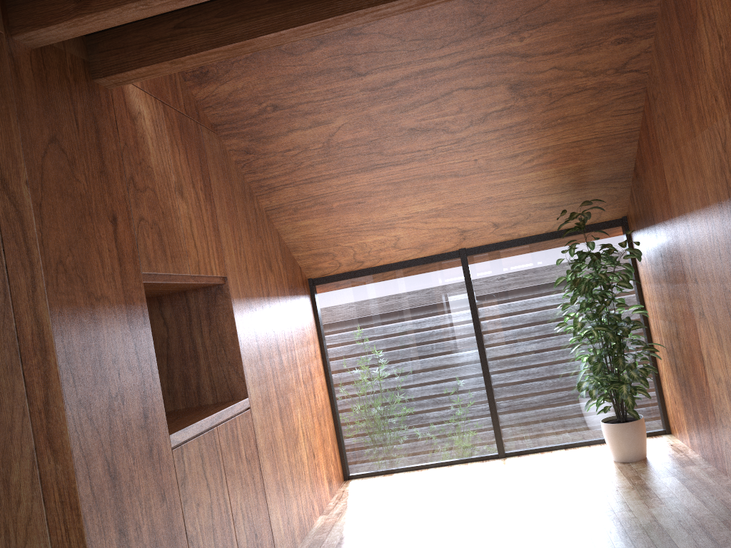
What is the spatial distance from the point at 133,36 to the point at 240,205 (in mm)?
1431

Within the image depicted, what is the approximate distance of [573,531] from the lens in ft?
10.2

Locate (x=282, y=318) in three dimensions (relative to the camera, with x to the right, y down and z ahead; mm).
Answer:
(-603, 264, 4080)

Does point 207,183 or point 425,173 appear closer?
point 207,183

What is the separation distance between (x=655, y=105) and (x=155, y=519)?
124 inches

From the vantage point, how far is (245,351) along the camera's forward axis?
11.0ft

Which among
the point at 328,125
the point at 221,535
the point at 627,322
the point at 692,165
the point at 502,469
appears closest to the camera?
the point at 221,535

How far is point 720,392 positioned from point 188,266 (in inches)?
108

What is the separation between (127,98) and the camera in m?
2.63

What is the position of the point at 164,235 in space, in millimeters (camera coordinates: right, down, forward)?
(-908, -183, 2720)

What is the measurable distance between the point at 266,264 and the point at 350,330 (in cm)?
112

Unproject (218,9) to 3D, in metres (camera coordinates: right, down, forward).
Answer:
(-0.57, -0.98, 2.31)

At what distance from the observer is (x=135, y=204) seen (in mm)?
2533

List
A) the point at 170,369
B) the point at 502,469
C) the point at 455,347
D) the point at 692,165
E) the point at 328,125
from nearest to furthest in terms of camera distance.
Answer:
the point at 692,165 < the point at 170,369 < the point at 328,125 < the point at 502,469 < the point at 455,347

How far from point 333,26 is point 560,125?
6.13ft

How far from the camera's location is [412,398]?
15.6 feet

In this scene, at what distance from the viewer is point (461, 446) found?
4.70 meters

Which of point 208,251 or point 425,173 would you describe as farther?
point 425,173

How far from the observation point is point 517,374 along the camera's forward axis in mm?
4637

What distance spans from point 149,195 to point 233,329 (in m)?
0.92

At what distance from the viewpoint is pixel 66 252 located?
2.04 meters

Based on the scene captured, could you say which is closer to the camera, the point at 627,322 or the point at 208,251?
the point at 208,251

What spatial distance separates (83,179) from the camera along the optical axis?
2.21 meters
